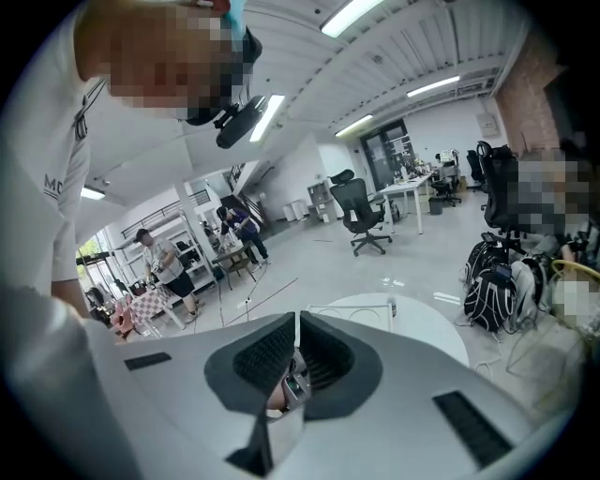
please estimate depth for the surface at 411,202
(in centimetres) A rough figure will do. 298 cm
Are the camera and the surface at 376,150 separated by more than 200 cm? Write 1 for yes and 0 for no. 1
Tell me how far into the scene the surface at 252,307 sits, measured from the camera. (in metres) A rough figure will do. 1.64 m
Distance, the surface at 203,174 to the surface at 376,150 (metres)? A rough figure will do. 5.25 m
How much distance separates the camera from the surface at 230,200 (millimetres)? 5387 mm
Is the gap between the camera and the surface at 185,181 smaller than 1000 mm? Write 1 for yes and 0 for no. 0
